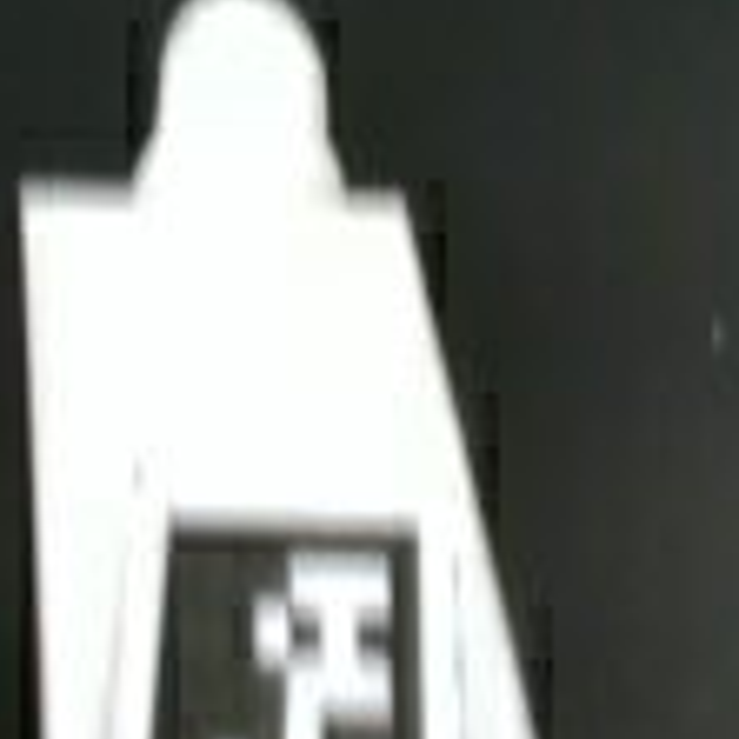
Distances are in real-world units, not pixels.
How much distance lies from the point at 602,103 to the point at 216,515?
93 mm

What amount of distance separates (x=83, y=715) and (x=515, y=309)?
8.1 centimetres

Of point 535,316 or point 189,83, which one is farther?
point 535,316

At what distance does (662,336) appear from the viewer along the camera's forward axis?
5.55 inches

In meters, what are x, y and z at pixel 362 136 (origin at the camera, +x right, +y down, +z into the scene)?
(-0.001, -0.019, 0.154)

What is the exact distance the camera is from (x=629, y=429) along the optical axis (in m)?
0.135

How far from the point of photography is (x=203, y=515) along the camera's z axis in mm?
82

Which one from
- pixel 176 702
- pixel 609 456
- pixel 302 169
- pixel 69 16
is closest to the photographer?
pixel 176 702

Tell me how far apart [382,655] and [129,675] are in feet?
0.061

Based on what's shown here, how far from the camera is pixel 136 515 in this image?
0.267 feet

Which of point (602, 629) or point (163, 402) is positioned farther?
point (602, 629)

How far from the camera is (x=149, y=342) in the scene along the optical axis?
89mm

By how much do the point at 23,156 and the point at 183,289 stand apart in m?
0.067

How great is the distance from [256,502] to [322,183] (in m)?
0.036

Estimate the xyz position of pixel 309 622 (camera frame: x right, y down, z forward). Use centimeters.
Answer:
(-0.4, 1.1, 7.8)

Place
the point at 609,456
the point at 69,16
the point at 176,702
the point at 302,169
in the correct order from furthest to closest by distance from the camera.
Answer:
the point at 69,16
the point at 609,456
the point at 302,169
the point at 176,702

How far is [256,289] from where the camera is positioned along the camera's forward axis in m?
0.093

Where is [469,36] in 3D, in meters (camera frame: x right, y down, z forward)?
(0.015, -0.029, 0.163)

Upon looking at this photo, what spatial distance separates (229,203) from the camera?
0.100 m

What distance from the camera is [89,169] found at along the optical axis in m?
0.149

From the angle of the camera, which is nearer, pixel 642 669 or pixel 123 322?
pixel 123 322

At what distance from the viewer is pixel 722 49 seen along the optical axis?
0.163m
